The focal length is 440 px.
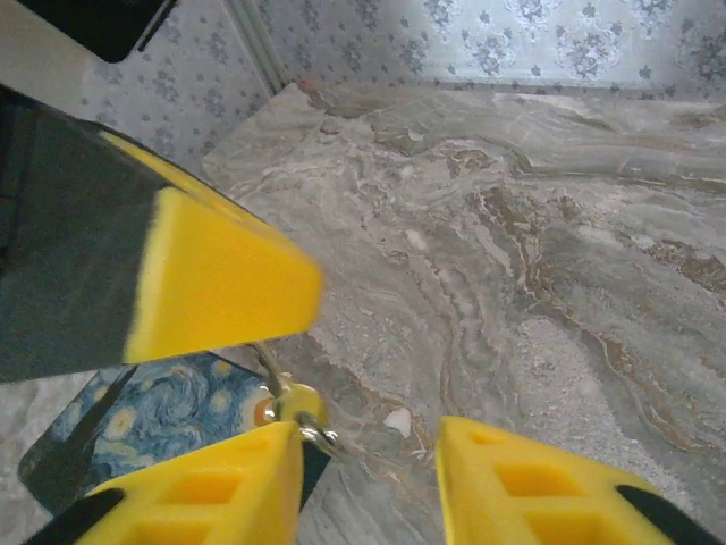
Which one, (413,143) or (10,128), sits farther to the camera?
(413,143)

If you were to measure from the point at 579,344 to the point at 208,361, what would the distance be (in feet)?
0.847

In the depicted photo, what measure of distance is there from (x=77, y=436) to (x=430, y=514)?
241 mm

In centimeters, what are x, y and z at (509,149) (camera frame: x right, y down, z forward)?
(15.5, -13.2, 47.1)

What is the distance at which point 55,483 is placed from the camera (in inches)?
11.00

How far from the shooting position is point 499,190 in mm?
434

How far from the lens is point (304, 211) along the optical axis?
51.5 cm

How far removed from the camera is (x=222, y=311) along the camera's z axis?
0.297ft

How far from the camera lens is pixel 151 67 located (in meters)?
0.670

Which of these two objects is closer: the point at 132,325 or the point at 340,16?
the point at 132,325

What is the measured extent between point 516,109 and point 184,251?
0.512 metres

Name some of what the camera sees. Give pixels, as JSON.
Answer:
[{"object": "key", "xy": [297, 402]}]

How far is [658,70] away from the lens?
17.59 inches

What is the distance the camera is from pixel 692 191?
14.17 inches

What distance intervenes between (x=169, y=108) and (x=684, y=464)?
0.771 m

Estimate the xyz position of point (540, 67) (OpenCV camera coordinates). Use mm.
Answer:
(207, -242, 518)

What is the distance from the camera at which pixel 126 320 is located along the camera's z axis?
0.084 m

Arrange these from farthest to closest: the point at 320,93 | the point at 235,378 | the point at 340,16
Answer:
the point at 320,93, the point at 340,16, the point at 235,378
